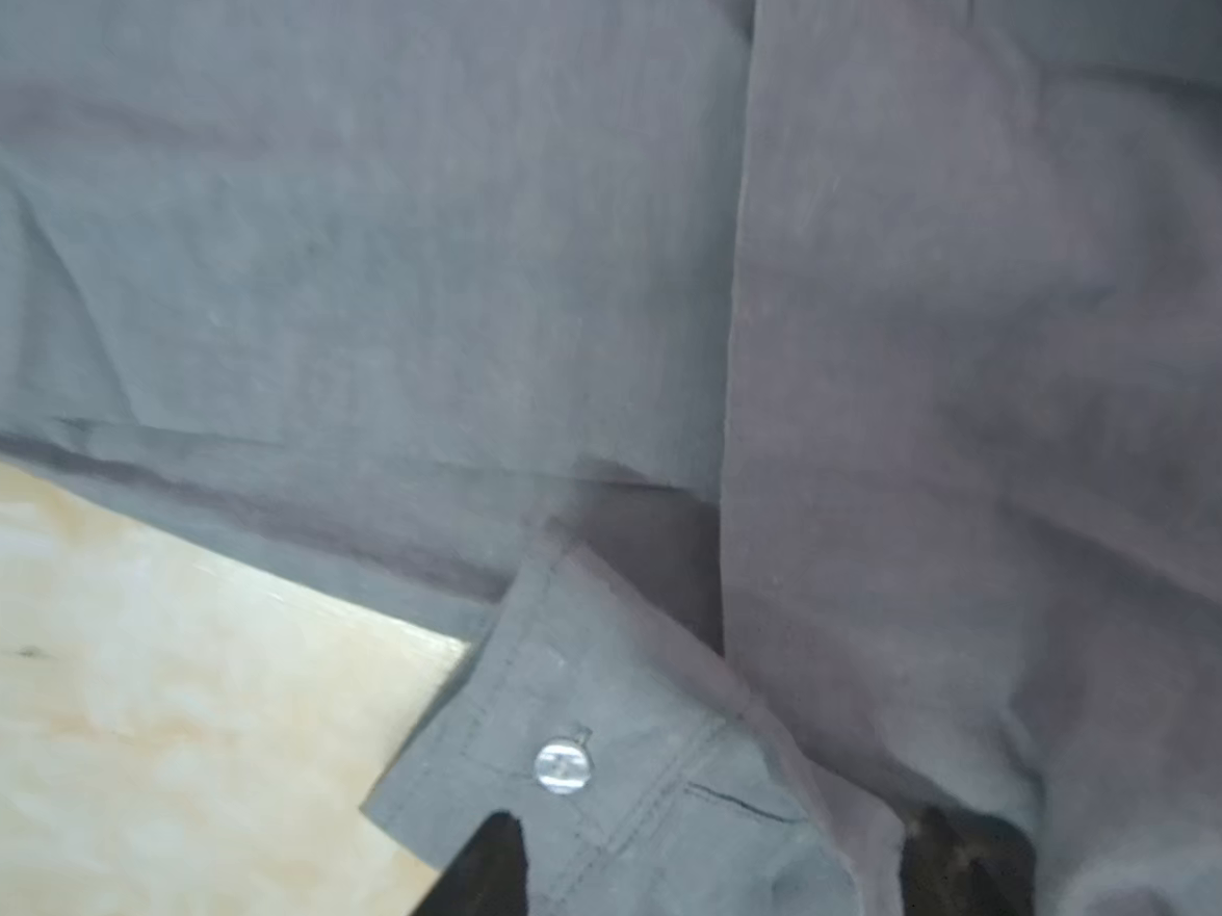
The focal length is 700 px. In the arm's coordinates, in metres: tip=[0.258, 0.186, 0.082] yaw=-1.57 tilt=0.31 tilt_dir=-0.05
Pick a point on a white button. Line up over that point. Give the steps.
White button: at (561, 760)
Spot straight below the gripper: (699, 691)
Offset right in the picture ≈ -0.029 m
Offset up in the picture ≈ -0.018 m
Picture right, in the arm's axes = (cos(yaw), sin(yaw)) = (cos(-1.57), sin(-1.57)) = (0.001, -1.000)
Picture up, in the arm's axes = (-sin(yaw), cos(yaw)) = (1.000, 0.001)
Move = offset right * picture right + offset up * picture up = -0.029 * (0.001, -1.000) + (-0.018) * (1.000, 0.001) = (-0.018, 0.029) m
Goal = tip + move = (0.258, 0.186) + (-0.018, 0.029) = (0.240, 0.215) m
Distance to move = sqrt((-0.018)^2 + 0.029^2) = 0.034 m
Lined up already (within 0.02 m)? 0.034 >= 0.02, so no
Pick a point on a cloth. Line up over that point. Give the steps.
Cloth: at (949, 297)
Spot straight below the gripper: (699, 691)
Offset right in the picture ≈ 0.049 m
Offset up in the picture ≈ 0.072 m
Picture right, in the arm's axes = (cos(yaw), sin(yaw)) = (cos(-1.57), sin(-1.57)) = (0.001, -1.000)
Picture up, in the arm's axes = (-sin(yaw), cos(yaw)) = (1.000, 0.001)
Move = offset right * picture right + offset up * picture up = 0.049 * (0.001, -1.000) + 0.072 * (1.000, 0.001) = (0.072, -0.049) m
Goal = tip + move = (0.258, 0.186) + (0.072, -0.049) = (0.330, 0.137) m
Distance to move = sqrt(0.072^2 + (-0.049)^2) = 0.087 m
Lined up already (within 0.02 m)? 0.087 >= 0.02, so no
